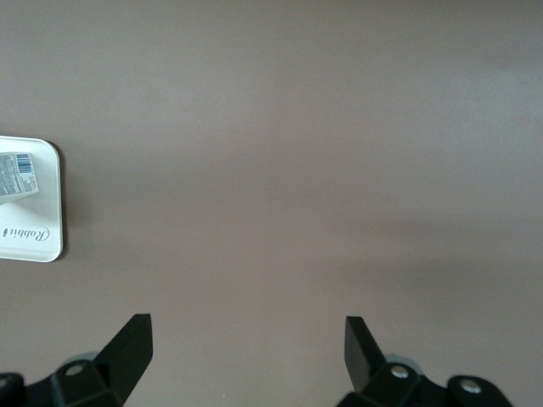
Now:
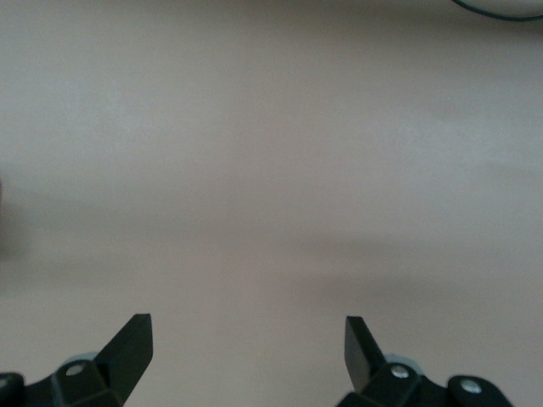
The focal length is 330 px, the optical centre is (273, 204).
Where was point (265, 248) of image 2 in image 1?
[308, 213]
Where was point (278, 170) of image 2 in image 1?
[320, 132]
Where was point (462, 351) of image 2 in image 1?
[522, 319]
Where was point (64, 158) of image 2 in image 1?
[116, 131]
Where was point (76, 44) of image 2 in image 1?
[120, 19]
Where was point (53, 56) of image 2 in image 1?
[100, 33]
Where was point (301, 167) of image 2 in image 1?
[344, 128]
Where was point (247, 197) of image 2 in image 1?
[289, 162]
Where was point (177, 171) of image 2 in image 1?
[220, 139]
